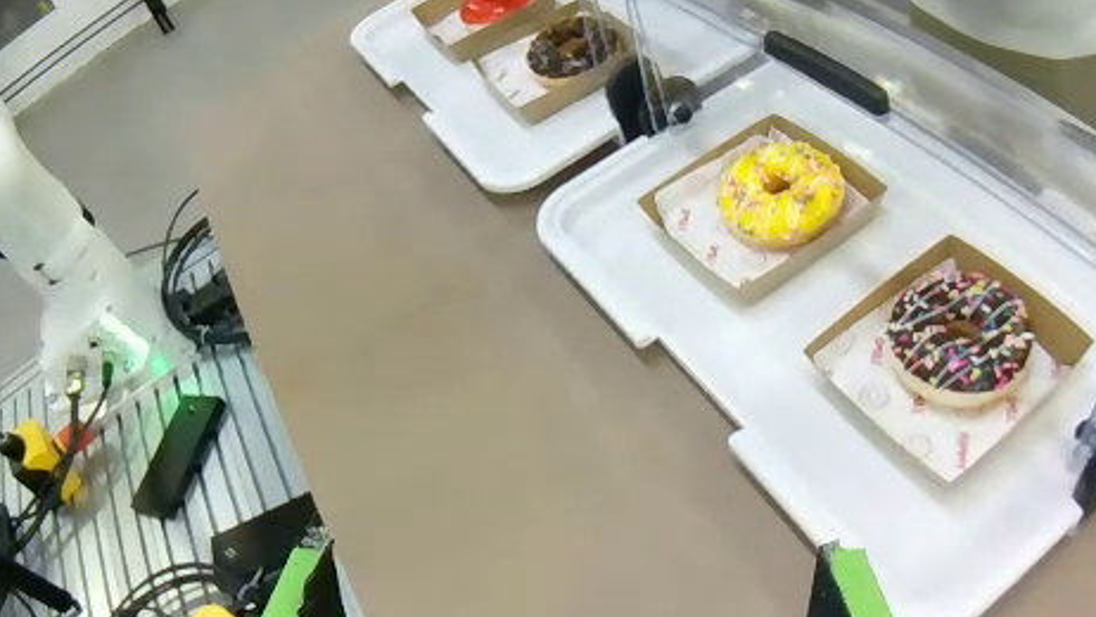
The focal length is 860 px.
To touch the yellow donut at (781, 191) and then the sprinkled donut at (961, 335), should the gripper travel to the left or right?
Right
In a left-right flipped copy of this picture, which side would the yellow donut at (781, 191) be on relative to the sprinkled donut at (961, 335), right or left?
Right
